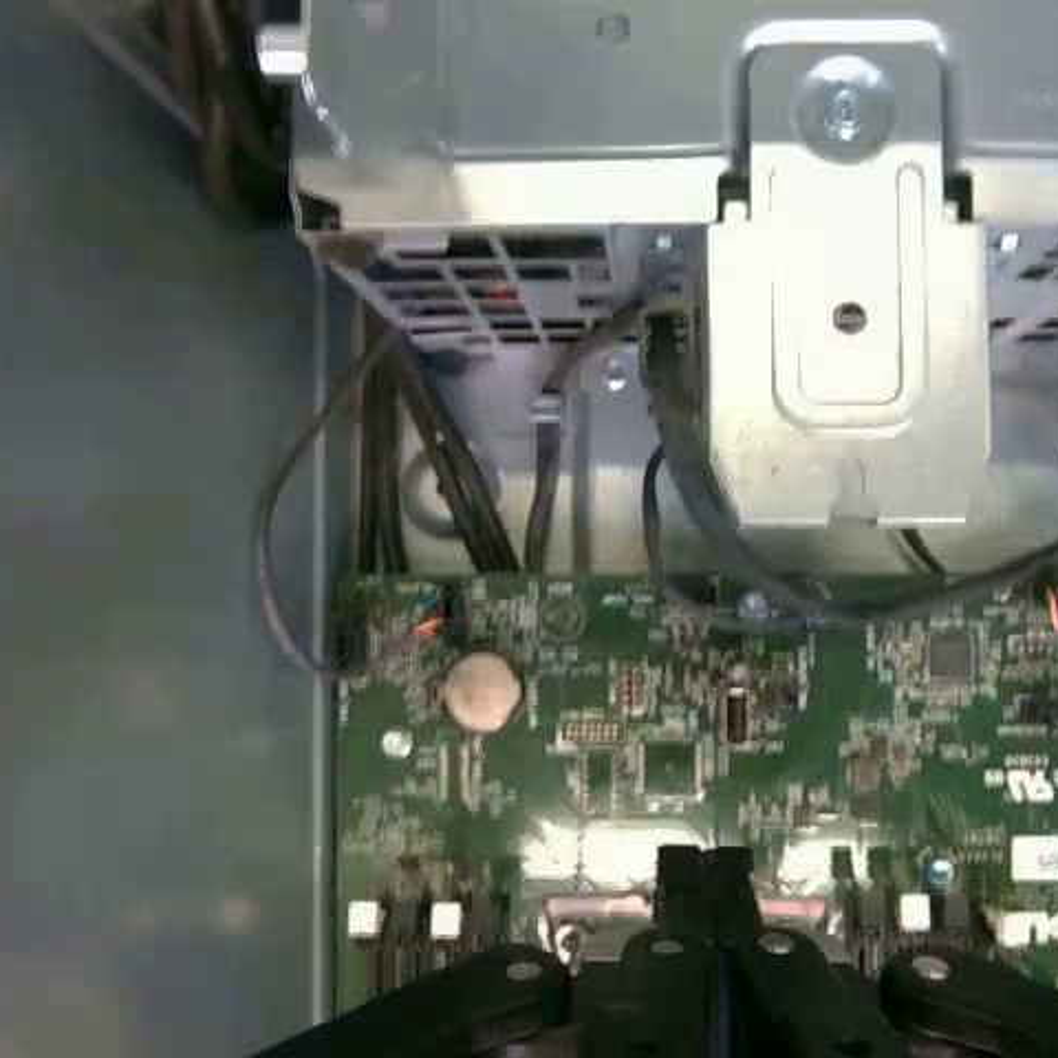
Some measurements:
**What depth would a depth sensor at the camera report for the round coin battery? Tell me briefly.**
That's 8.8 inches.

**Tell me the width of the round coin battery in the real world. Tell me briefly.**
Looks like 0.8 inches.

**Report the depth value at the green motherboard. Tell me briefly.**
Roughly 9.0 inches.

